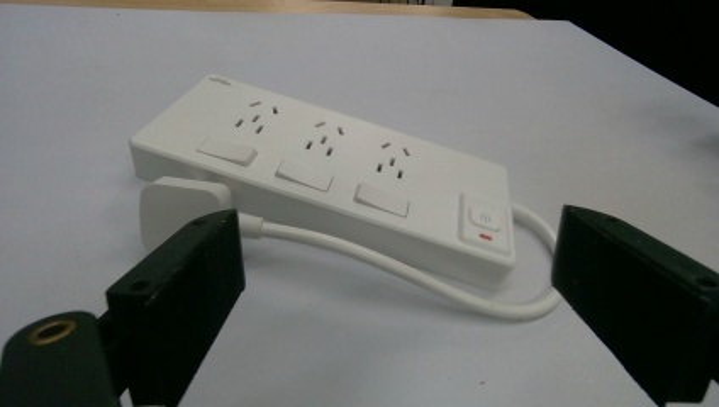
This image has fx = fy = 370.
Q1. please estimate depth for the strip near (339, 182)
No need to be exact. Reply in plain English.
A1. The camera sees the strip near (339, 182) at a depth of 20 cm.

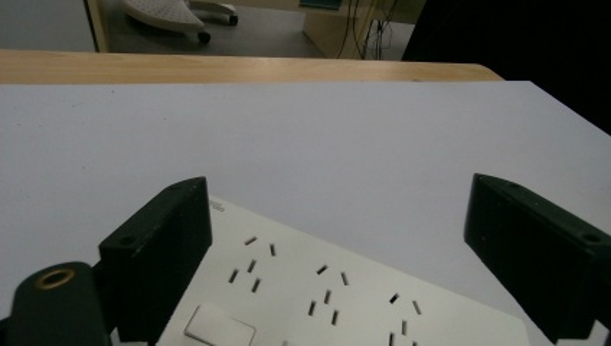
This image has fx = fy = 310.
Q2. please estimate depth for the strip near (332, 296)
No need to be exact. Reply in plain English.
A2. The camera sees the strip near (332, 296) at a depth of 17 cm.

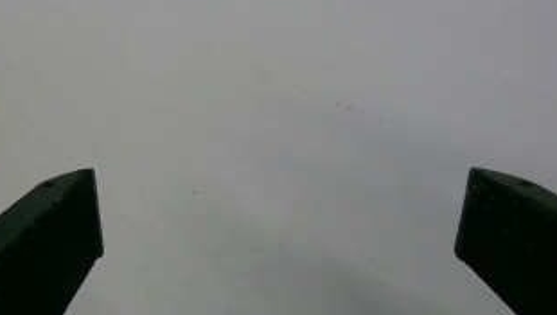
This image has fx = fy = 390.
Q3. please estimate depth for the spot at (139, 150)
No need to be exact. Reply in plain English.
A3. The camera sees the spot at (139, 150) at a depth of 17 cm.

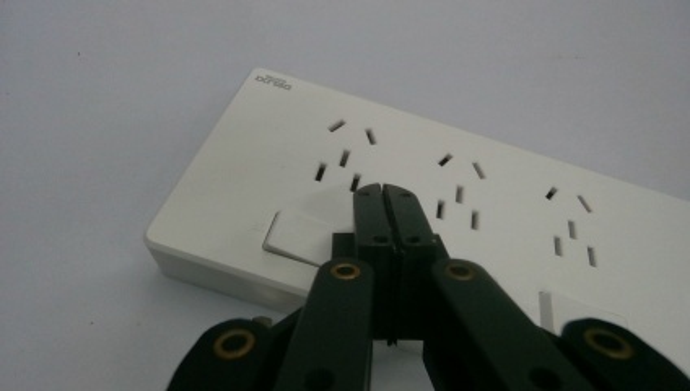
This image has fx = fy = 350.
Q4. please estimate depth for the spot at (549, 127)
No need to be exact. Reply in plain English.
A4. The camera sees the spot at (549, 127) at a depth of 20 cm.

